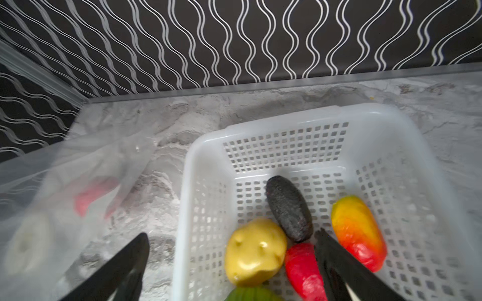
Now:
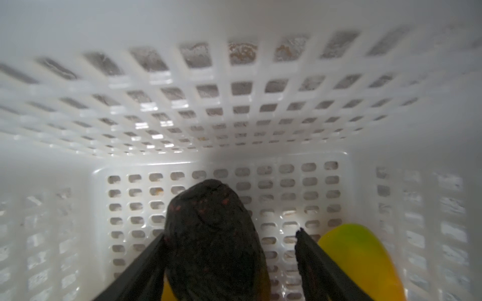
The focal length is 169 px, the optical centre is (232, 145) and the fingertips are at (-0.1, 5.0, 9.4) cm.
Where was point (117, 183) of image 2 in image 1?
[240, 186]
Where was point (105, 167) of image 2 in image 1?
[236, 178]
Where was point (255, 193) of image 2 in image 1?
[302, 187]
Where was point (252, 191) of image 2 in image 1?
[300, 187]
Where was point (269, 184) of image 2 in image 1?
[308, 184]
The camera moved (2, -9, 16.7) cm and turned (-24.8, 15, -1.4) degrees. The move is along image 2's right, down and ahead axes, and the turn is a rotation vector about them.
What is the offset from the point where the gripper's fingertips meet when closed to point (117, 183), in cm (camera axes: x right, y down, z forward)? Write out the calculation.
Same point in image 1: (240, 186)
Lens distortion: small
With the camera's turn undone = (240, 186) rotated by (24.8, -15, 1.4) degrees = (194, 111)
Disparity in x = 194 - 117 = 77 px
Pixels from centre = 194 - 232 = -38 px
Depth = (focal length * move right - pixels from centre * move ahead) / disparity = (169 * 2 - (-38) * 16.7) / 77 = (338 - (-634.6)) / 77 = 972.6 / 77 = 12.6 cm
Right of the camera ≈ -8.6 cm
Down from the camera ≈ 2.6 cm
From the fingertips = (right, down, depth) - fingertips = (-8.6, 2.6, 12.6) - (-0.1, 5.0, 9.4) = (-8.5, -2.4, 3.2) cm
Would the fingertips close on that exact spot? no
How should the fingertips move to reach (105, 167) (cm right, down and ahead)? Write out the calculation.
Same point in image 1: (236, 178)
Lens distortion: small
With the camera's turn undone = (236, 178) rotated by (24.8, -15, 1.4) degrees = (190, 103)
Disparity in x = 190 - 105 = 85 px
Pixels from centre = 190 - 232 = -42 px
Depth = (focal length * move right - pixels from centre * move ahead) / disparity = (169 * 2 - (-42) * 16.7) / 85 = (338 - (-701.4)) / 85 = 1039.4 / 85 = 12.2 cm
Right of the camera = (x - centre x) * depth / focal length = (105 - 232) * 12.2 / 169 = -9.2 cm
Down from the camera = (y - centre y) * depth / focal length = (167 - 145) * 12.2 / 169 = 1.6 cm
From the fingertips = (right, down, depth) - fingertips = (-9.2, 1.6, 12.2) - (-0.1, 5.0, 9.4) = (-9.1, -3.4, 2.8) cm
Would the fingertips close on that exact spot? no
